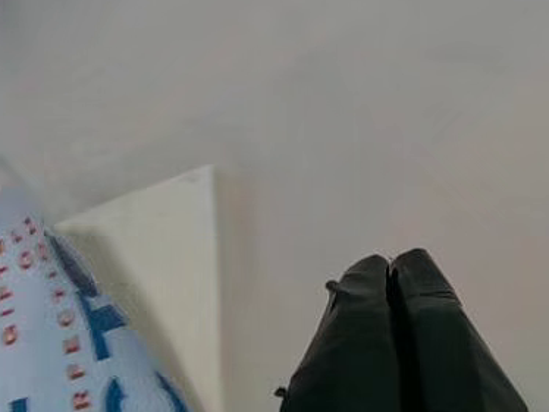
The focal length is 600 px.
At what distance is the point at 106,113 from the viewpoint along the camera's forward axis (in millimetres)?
303

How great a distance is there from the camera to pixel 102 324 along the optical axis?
0.216m

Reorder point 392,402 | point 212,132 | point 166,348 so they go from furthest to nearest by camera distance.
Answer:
point 212,132 > point 166,348 > point 392,402

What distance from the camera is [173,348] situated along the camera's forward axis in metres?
0.203

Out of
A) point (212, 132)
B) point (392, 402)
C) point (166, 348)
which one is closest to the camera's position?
point (392, 402)

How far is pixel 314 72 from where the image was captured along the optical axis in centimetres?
24.8

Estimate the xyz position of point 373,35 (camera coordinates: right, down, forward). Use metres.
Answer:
(0.041, -0.070, 0.244)

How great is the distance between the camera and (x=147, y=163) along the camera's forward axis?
0.869 ft

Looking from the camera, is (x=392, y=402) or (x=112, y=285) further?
(x=112, y=285)

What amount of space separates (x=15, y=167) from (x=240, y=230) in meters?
0.152

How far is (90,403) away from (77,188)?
0.109 meters

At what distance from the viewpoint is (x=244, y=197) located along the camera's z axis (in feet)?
0.751

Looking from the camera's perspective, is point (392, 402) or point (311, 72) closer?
point (392, 402)

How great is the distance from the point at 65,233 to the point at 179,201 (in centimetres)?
5.3

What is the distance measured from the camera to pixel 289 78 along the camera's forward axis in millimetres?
253

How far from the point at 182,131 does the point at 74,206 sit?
0.189ft

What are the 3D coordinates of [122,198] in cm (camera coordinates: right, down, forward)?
(-6.4, -0.3, 25.7)

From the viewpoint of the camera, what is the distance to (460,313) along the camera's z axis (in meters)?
0.077

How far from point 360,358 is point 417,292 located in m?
0.015

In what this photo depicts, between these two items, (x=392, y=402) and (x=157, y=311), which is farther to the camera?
(x=157, y=311)

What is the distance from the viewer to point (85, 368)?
208 millimetres

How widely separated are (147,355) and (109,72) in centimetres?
17.4

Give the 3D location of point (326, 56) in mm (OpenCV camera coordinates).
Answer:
(22, -63, 250)
